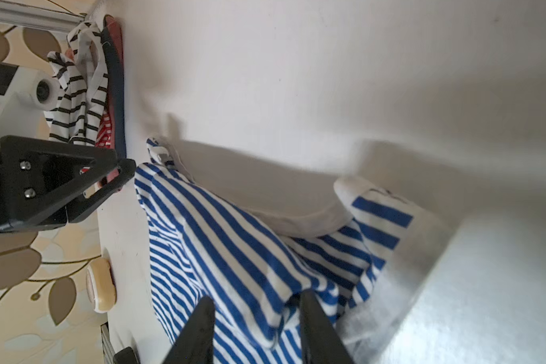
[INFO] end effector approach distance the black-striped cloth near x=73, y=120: 29 centimetres
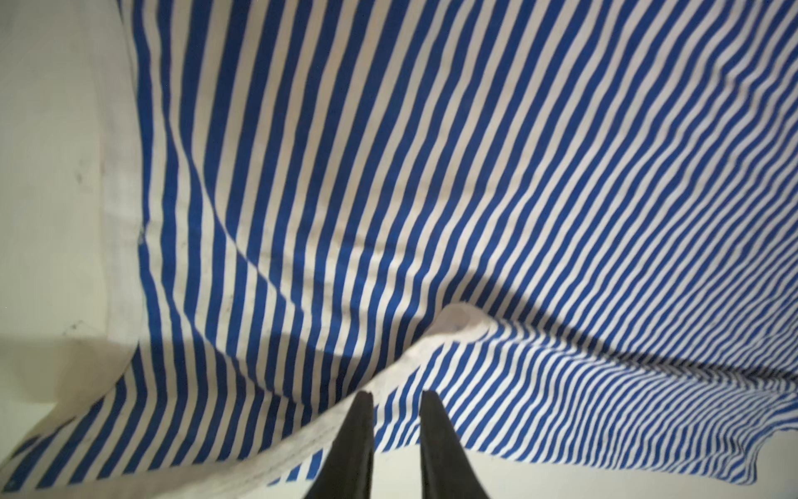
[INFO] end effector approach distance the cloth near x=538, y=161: 7 centimetres
